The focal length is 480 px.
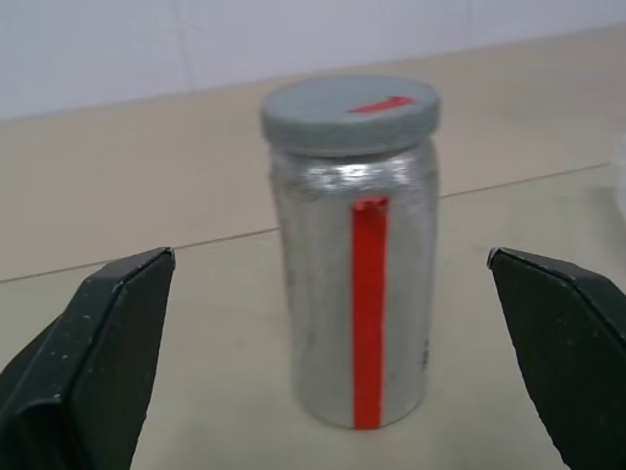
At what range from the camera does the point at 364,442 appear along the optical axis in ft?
0.503

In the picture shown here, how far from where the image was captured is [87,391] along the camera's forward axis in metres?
0.060

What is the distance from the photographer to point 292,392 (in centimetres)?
17.0

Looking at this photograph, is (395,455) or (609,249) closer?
(395,455)

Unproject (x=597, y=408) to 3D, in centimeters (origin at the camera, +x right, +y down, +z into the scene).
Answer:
(4.1, 2.5, 7.1)

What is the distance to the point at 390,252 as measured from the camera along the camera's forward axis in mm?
126

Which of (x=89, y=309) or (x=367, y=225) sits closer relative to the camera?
(x=89, y=309)

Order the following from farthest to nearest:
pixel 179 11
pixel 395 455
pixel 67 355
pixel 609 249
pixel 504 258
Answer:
pixel 179 11 → pixel 609 249 → pixel 395 455 → pixel 504 258 → pixel 67 355

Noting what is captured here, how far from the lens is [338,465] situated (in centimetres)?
14.7

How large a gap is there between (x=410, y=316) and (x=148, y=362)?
0.083m

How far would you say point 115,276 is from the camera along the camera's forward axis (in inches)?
2.94

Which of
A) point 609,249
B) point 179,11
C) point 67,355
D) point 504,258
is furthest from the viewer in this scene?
point 179,11

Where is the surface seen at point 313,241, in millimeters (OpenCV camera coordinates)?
(0, 2, 126)

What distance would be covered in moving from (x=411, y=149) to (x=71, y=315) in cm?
8.2

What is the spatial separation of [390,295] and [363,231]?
0.023 metres

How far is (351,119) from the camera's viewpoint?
108 millimetres

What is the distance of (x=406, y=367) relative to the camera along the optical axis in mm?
152

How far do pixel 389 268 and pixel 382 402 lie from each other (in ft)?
0.166

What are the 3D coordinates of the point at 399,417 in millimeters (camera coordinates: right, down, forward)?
(28, 60, 158)

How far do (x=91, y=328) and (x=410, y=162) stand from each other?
81 millimetres

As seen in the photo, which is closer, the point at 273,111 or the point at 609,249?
the point at 273,111

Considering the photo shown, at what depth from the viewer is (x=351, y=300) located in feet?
0.437
